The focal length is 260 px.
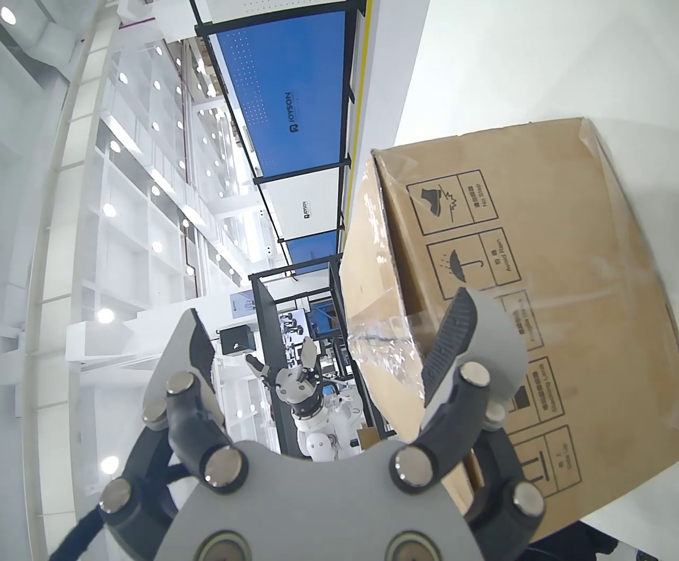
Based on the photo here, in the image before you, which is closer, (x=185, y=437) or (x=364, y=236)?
(x=185, y=437)

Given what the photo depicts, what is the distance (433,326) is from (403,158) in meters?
0.101

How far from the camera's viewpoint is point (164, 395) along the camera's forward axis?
0.263ft

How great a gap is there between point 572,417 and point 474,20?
1.142 ft

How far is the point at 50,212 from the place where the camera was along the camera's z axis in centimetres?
276.1

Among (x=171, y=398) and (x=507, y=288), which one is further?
(x=507, y=288)

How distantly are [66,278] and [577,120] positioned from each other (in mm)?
4000

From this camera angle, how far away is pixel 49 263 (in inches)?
105.83

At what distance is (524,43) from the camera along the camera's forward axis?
187mm

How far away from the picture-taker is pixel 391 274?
0.166m

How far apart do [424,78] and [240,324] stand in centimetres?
380.9

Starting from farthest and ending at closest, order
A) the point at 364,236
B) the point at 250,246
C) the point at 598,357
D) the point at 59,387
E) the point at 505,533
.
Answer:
the point at 250,246
the point at 59,387
the point at 364,236
the point at 598,357
the point at 505,533

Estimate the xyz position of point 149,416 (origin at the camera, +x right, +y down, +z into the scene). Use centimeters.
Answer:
(-5.4, 4.1, 7.5)

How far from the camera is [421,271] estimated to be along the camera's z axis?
143mm

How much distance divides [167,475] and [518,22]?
0.358m

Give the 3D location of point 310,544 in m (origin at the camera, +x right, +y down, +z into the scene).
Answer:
(-0.004, 0.049, 0.045)

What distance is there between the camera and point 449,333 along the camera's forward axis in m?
0.092

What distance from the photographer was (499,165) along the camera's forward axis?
0.502 feet

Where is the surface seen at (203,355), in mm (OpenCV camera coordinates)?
(-51, 31, 101)

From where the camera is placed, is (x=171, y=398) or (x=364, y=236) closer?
(x=171, y=398)

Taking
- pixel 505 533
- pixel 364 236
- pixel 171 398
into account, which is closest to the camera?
pixel 505 533

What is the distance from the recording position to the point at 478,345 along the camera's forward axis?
7.9 cm

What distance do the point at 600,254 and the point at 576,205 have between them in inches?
1.31
